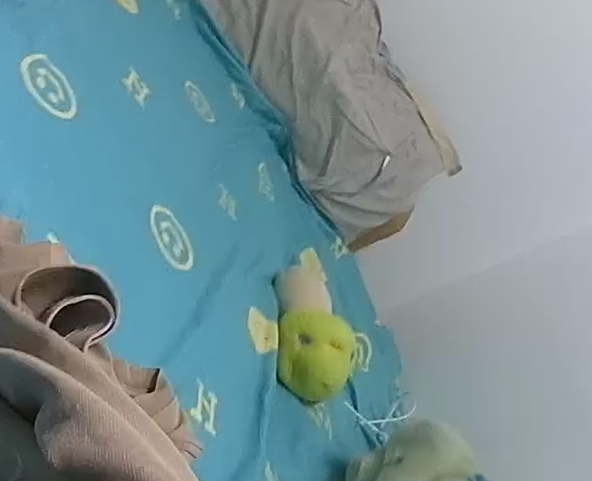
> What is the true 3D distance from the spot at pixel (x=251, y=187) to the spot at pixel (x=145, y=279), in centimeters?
That's roughly 44.0 cm.
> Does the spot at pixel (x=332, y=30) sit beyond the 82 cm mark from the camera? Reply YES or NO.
YES
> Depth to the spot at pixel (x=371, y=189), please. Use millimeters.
I'd estimate 1376 mm.
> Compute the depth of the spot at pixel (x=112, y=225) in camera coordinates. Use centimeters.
59.0 cm or so.
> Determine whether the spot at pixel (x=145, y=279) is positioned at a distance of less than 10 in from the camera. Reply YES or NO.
NO
